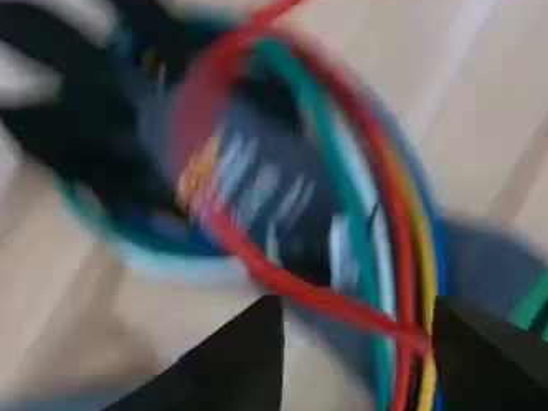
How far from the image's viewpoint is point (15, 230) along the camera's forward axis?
0.208m

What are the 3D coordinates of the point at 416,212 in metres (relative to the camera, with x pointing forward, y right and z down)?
(0.187, 0.051, 0.002)

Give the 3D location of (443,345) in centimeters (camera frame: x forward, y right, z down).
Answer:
(9.3, 3.0, 2.5)

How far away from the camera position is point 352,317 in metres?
0.173

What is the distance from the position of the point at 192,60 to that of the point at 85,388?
12.3cm

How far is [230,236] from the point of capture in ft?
0.588

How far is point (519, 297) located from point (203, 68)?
0.128 meters

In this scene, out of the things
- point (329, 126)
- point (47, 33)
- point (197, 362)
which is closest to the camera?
point (197, 362)

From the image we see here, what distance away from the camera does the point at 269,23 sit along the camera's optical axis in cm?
21.3

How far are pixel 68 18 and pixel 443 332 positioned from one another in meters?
0.174

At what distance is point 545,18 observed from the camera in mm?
207

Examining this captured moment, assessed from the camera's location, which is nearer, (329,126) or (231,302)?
(329,126)

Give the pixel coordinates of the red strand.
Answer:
[332,297]

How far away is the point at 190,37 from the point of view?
0.191m

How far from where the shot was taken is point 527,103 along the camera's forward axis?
0.201 metres

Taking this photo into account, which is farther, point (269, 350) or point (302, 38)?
point (302, 38)

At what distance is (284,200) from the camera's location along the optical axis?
180 mm
